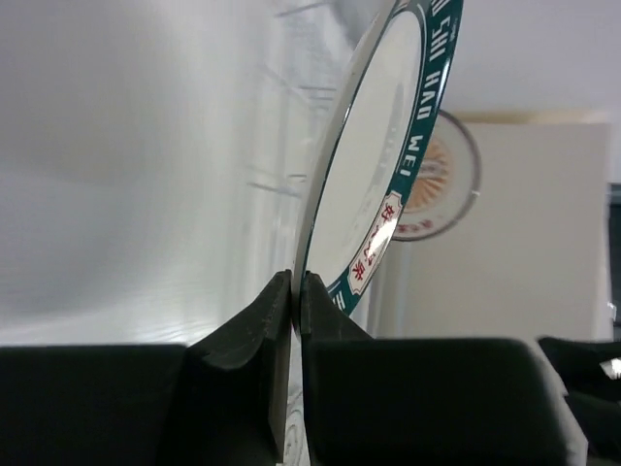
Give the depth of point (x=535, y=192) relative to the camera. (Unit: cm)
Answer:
About 100.0 cm.
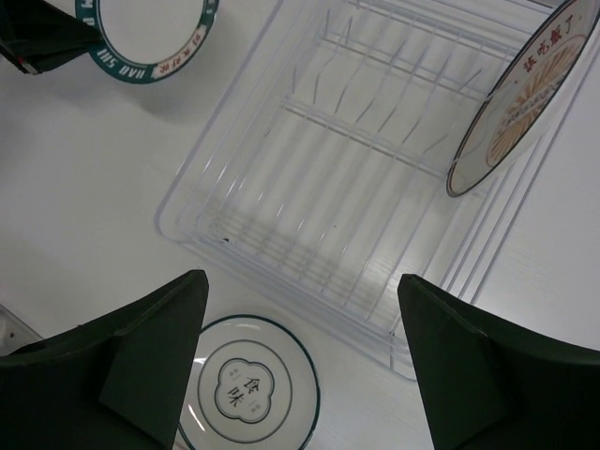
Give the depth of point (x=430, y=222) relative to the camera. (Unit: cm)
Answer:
About 43.7 cm.
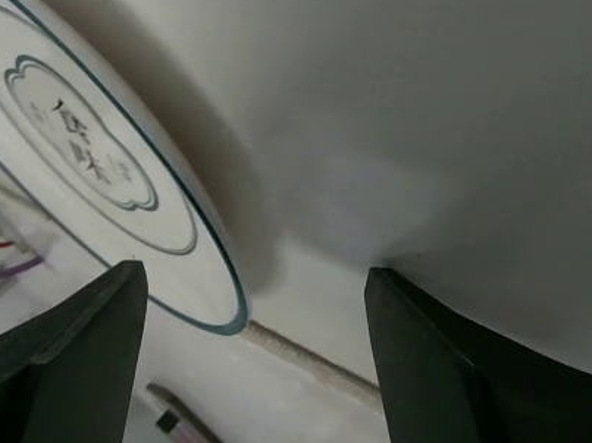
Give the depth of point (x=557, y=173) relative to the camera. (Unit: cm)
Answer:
About 8.8 cm.
